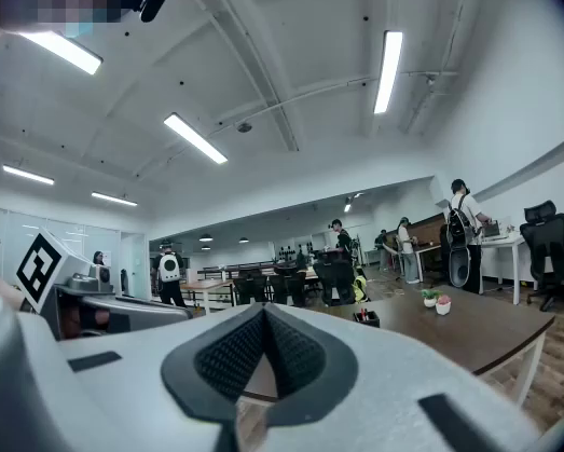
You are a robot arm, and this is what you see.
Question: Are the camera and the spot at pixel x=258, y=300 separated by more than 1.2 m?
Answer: yes

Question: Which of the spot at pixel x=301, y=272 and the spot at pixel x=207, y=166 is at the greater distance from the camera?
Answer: the spot at pixel x=207, y=166

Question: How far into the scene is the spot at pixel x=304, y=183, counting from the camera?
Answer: 3.39 m

